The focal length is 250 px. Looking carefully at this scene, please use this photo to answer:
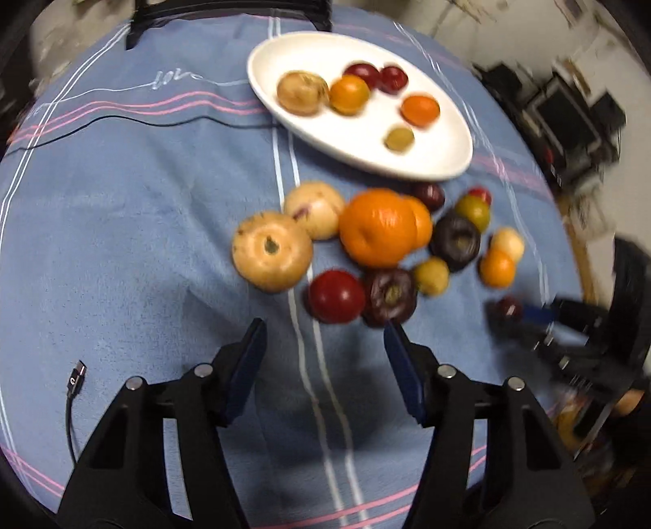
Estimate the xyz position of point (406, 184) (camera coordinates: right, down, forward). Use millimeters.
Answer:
(72, -66, 209)

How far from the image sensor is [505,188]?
0.893ft

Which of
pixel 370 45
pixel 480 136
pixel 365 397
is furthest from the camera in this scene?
pixel 480 136

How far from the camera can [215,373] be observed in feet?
0.227

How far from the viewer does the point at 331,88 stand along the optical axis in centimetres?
19.1

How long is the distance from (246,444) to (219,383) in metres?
0.079

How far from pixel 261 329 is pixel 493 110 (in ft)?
1.905

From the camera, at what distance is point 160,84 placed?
16.9 centimetres

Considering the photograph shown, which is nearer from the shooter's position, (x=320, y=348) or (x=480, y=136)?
(x=320, y=348)

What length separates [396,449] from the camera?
0.127 m

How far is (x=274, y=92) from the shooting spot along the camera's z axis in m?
0.189

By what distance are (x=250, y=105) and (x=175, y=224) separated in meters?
0.134

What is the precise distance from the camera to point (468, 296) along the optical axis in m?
0.188

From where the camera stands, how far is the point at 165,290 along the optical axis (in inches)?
4.87

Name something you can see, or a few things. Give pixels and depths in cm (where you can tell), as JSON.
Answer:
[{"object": "red tomato", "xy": [335, 296], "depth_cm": 13.2}, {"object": "tan round fruit", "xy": [271, 251], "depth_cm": 12.9}, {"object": "USB plug", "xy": [75, 376]}, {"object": "dark purple fruit", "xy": [390, 296], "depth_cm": 14.7}]

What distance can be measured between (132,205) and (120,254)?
0.118 feet

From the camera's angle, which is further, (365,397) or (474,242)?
(474,242)

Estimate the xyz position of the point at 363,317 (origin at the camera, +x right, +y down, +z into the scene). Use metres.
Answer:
(0.024, 0.038, 0.154)
